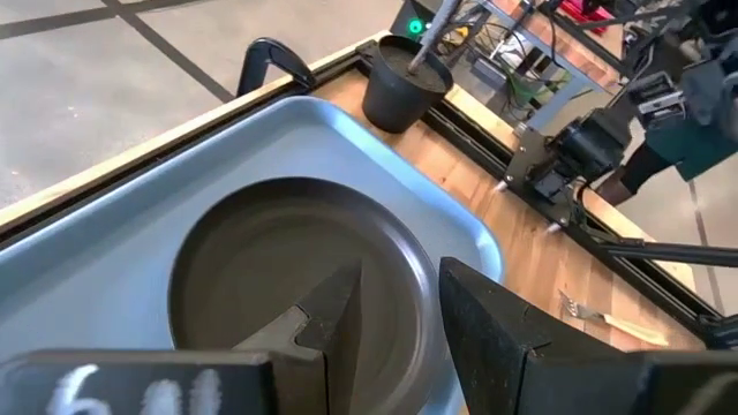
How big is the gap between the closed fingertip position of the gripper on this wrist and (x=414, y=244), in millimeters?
303

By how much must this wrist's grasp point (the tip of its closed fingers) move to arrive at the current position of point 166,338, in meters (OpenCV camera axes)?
(-0.172, 0.081, 0.183)

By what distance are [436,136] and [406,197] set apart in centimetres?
16.8

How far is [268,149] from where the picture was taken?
44.5cm

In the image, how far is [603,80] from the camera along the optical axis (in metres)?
1.33

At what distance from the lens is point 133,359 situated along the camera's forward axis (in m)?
0.04

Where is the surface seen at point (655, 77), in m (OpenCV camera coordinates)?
(0.279, -0.131, 0.363)

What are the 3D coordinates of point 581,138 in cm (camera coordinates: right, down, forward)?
(29.6, -10.2, 52.1)

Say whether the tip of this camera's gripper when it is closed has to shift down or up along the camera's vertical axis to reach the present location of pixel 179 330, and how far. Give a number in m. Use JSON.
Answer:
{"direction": "down", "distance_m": 0.069}

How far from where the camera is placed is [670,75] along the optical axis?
36.3 centimetres

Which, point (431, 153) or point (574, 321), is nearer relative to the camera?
point (574, 321)

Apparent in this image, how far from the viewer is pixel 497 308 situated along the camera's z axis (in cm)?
7.4

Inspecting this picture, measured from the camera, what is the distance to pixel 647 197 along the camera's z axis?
105.12 inches

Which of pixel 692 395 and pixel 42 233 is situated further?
pixel 42 233

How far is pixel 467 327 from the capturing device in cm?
8.4

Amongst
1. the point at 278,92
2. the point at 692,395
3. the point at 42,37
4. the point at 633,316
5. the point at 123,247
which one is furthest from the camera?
the point at 42,37

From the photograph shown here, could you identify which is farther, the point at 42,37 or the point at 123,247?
the point at 42,37

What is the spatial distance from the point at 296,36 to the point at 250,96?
2015 millimetres

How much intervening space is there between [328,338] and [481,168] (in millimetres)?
598

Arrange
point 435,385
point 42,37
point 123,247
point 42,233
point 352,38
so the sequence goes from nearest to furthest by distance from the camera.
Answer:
point 42,233, point 123,247, point 435,385, point 42,37, point 352,38

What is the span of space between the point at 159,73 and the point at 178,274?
1677 millimetres

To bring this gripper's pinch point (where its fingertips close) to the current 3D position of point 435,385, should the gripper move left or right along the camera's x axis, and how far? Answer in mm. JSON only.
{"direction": "right", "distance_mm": 52}

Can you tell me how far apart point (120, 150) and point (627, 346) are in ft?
5.11

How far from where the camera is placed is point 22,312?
0.26 metres

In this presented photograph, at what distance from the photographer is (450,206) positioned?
0.51m

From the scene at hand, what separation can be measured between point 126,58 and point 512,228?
5.844 feet

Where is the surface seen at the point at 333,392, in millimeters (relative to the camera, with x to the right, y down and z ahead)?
(-6, 31, 64)
